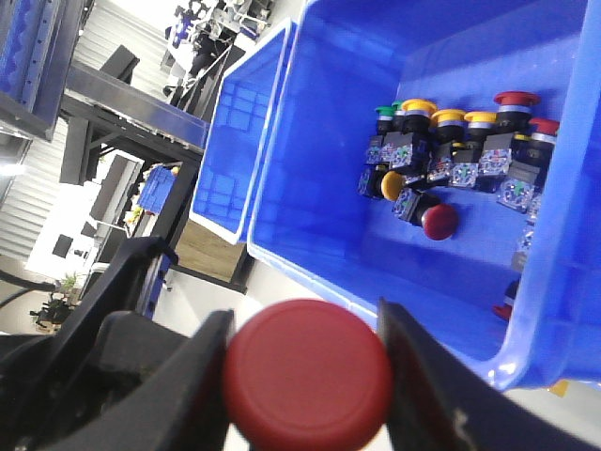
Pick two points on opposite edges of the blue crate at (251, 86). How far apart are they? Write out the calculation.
Actual size ~ 31.3 cm
Edge pixels: (216, 232), (261, 44)
Apparent size = sqrt((261 - 216)**2 + (232 - 44)**2) = 193 px
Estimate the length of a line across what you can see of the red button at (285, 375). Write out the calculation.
Actual size ~ 3.3 cm
Edge pixels: (224, 375), (391, 375)
Apparent size = 391 - 224 = 167 px
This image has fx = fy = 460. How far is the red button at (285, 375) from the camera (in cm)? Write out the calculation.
Distance from the camera = focal length * actual size / apparent size = 460 * 3.3 / 167 = 9.1 cm
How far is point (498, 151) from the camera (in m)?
0.418
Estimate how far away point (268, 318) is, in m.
0.098
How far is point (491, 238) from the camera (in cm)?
43.8
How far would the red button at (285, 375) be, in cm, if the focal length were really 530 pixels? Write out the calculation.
Distance from the camera = focal length * actual size / apparent size = 530 * 3.3 / 167 = 10.5 cm
